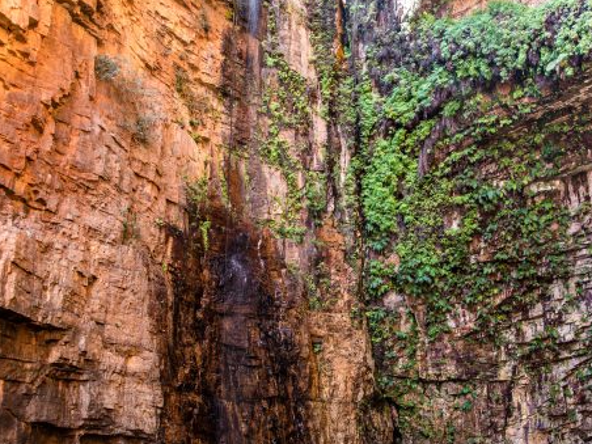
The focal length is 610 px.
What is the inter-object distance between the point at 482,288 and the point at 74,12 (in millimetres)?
16547

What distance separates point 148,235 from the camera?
18347mm

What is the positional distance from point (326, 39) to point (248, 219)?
982cm

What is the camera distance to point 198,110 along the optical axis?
2259 cm

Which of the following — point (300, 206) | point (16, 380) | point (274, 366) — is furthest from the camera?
point (300, 206)

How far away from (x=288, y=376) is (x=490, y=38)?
14.1 meters

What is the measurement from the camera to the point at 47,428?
576 inches

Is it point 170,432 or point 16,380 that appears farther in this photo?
point 170,432

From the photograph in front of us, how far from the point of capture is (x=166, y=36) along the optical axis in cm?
2192

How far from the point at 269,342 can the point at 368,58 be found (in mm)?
13478

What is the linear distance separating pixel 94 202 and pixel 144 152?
115 inches

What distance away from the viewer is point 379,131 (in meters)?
25.5

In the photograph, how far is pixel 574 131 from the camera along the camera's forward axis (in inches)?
858

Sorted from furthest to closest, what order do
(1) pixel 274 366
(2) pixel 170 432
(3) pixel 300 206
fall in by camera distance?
(3) pixel 300 206 > (1) pixel 274 366 > (2) pixel 170 432

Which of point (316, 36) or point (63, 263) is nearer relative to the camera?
point (63, 263)

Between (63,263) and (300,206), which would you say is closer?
(63,263)

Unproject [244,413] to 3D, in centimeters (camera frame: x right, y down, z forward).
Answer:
(-163, 603, 1877)

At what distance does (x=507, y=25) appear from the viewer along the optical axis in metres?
22.2

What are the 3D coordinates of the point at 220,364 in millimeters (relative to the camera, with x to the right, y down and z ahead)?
(-2393, 4550, 19073)

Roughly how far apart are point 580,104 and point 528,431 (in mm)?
11601

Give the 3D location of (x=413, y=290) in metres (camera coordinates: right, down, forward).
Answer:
(4.58, 2.66, 23.39)

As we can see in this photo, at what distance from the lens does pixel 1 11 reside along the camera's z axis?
48.4 feet

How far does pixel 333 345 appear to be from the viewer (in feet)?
71.4
